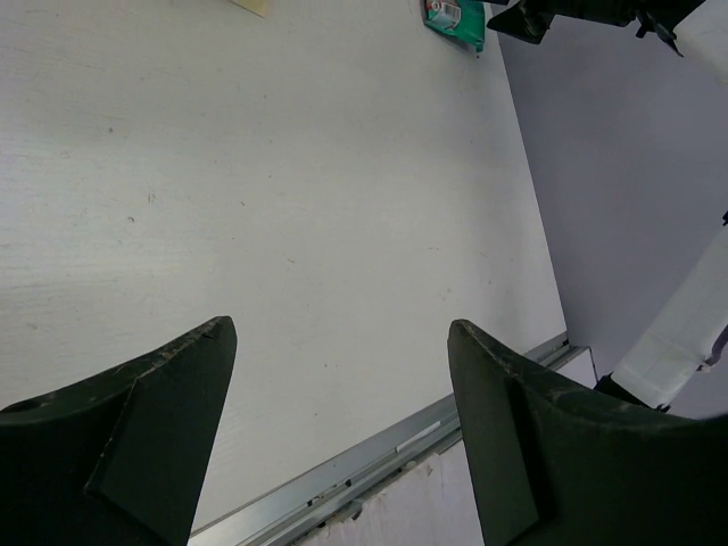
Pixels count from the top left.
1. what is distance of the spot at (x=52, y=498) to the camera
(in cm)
Its depth is about 6.4 cm.
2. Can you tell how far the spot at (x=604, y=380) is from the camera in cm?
Roughly 49.7 cm.
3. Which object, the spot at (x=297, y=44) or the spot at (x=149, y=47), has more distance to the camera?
The spot at (x=297, y=44), I'd say.
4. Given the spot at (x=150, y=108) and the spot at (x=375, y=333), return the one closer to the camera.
The spot at (x=150, y=108), by the look of it.
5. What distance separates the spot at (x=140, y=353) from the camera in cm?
25.7 cm, roughly.
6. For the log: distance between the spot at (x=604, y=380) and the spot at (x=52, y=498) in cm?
Estimated: 54.7 cm.
